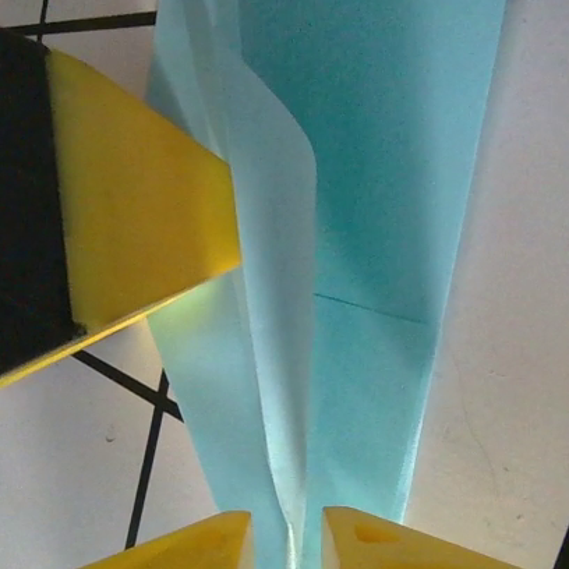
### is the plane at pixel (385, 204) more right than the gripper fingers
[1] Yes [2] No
[1]

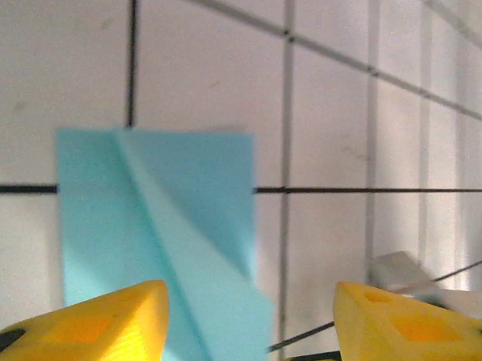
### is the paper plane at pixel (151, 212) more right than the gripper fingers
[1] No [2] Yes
[1]

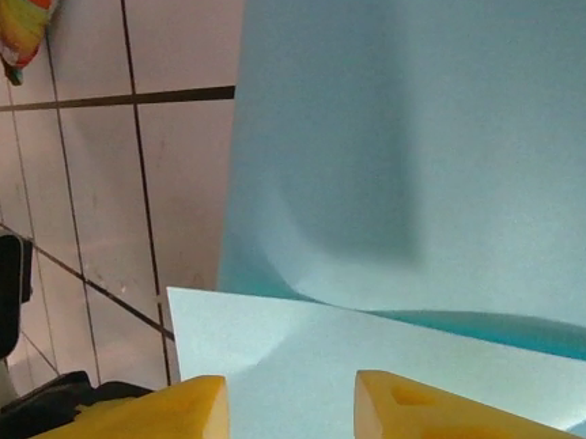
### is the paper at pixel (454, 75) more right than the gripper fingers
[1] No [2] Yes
[2]

